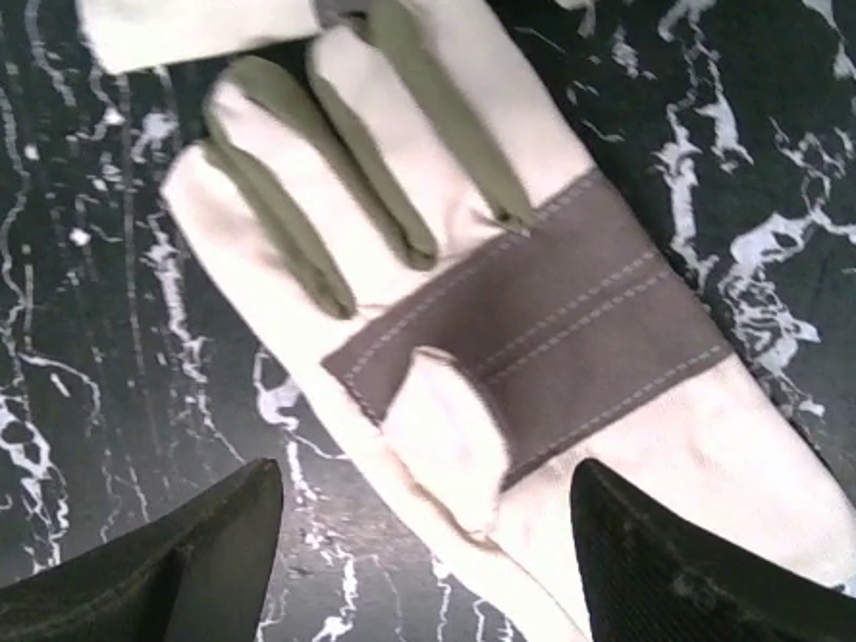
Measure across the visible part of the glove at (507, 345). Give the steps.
True size ≈ 12.9 cm
Opposite edges: (353, 458), (649, 243)
Size in pixels = √((649 − 353)² + (458 − 243)²) = 366 px
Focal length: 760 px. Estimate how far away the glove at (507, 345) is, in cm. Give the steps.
Distance from the camera = focal length × true size / size in pixels = 760 × 12.9 / 366 = 26.8 cm
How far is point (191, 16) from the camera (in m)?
0.25
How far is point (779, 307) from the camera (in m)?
0.24
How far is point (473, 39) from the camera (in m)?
0.22
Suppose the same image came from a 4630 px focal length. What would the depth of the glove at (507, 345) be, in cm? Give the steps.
Distance from the camera = focal length × true size / size in pixels = 4630 × 12.9 / 366 = 163.2 cm
